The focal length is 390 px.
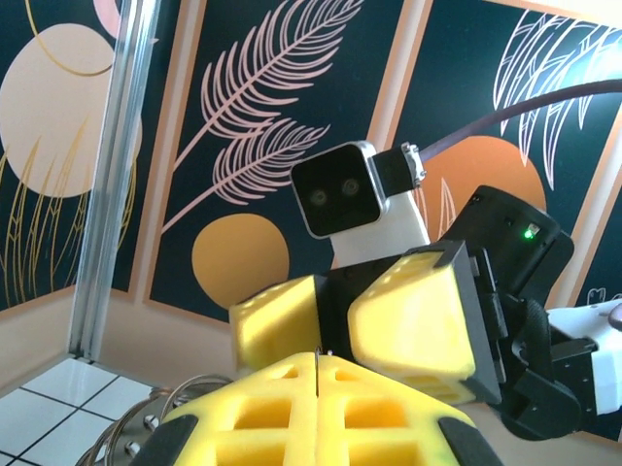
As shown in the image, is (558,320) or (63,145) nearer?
(558,320)

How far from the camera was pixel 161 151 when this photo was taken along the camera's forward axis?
2.179 feet

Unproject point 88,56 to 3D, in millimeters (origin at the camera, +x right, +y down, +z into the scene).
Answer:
(-325, -264, 562)

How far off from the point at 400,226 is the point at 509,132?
1.635ft

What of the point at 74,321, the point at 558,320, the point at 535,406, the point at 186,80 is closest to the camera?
the point at 535,406

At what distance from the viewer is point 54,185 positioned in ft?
1.868

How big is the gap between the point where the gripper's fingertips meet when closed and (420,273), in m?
0.049

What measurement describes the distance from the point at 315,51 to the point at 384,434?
63.6 centimetres

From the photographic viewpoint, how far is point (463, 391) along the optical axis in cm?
11.8

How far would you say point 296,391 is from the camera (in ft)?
0.238

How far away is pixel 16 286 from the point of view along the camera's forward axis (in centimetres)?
55.0

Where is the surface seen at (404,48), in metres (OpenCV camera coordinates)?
(0.148, -0.289, 0.589)

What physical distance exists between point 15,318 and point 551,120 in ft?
2.815

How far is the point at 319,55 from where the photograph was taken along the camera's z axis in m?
0.608

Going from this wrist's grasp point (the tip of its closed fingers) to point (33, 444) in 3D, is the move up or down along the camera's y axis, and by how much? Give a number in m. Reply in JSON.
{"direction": "down", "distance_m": 0.226}

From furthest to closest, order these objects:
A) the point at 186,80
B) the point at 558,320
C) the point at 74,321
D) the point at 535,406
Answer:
the point at 74,321 > the point at 186,80 > the point at 558,320 > the point at 535,406

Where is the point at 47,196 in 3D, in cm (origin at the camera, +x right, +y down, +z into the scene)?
(-38.6, -5.7, 56.1)

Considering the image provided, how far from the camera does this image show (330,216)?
201mm

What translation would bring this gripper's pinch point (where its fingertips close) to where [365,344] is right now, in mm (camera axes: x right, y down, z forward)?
(14, -5, 9)

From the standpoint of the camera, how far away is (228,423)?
6.5 centimetres

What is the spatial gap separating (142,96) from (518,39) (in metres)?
0.605

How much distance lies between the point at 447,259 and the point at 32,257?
0.634 metres

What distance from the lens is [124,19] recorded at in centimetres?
60.6

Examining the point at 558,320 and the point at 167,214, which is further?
the point at 167,214

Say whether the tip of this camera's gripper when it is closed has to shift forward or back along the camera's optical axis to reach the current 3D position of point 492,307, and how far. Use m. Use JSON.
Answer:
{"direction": "forward", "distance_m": 0.071}

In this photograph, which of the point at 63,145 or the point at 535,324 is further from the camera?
the point at 63,145

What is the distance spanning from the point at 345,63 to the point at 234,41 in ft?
0.605
